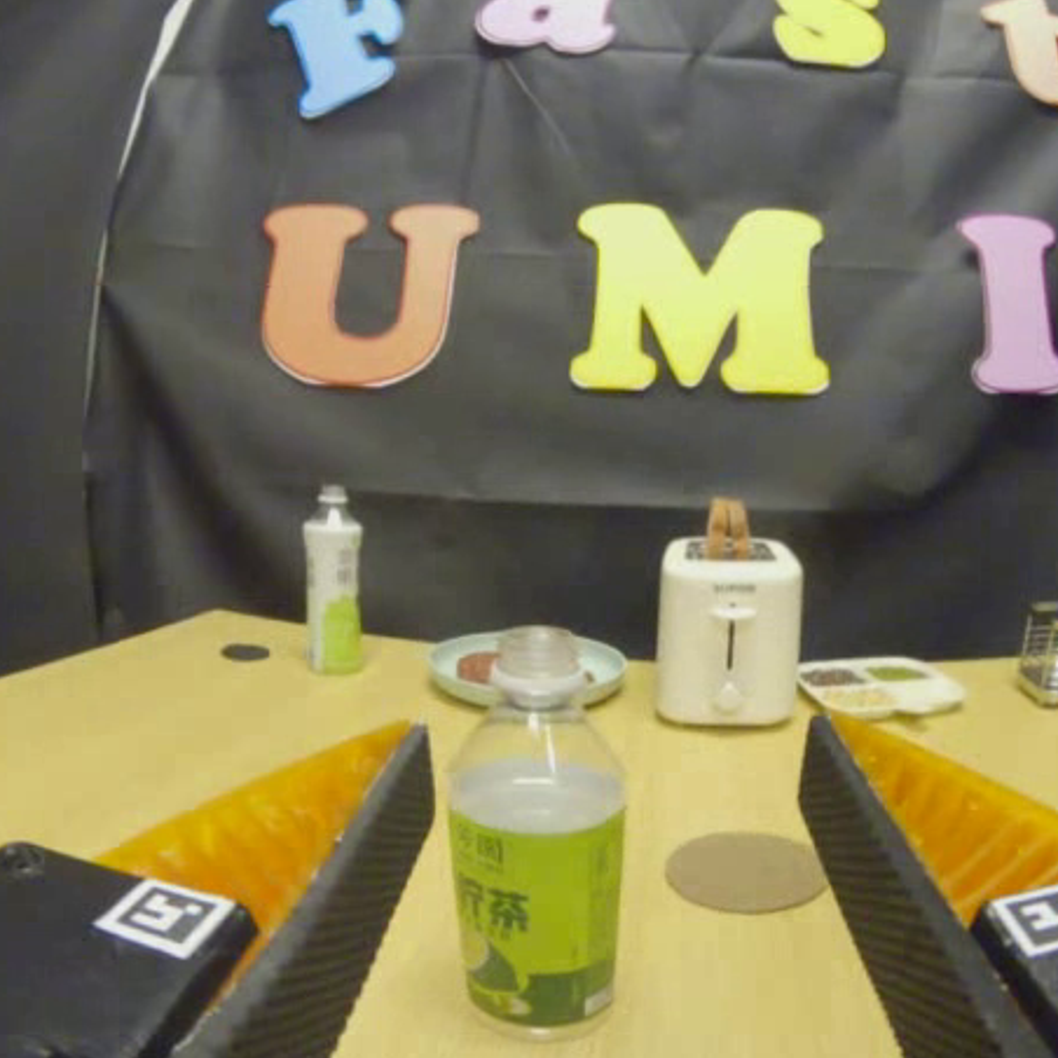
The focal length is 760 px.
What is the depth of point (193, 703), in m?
0.56
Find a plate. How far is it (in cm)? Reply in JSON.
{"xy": [476, 642], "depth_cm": 82.1}
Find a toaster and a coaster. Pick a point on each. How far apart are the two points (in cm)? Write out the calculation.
Toaster: pixel (726, 595), depth ≈ 62.1 cm
Coaster: pixel (736, 869), depth ≈ 36.5 cm
Gap in the image plane ≈ 13.5 cm
Depth gap = 62.1 - 36.5 = 25.6 cm
Straight-line distance = √(gap in the image plane² + depth gap²) = √(13.5² + 25.6²) = 28.9 cm
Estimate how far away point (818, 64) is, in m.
1.02
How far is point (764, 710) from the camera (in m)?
0.61
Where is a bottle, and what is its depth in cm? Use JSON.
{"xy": [539, 787], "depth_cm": 20.7}
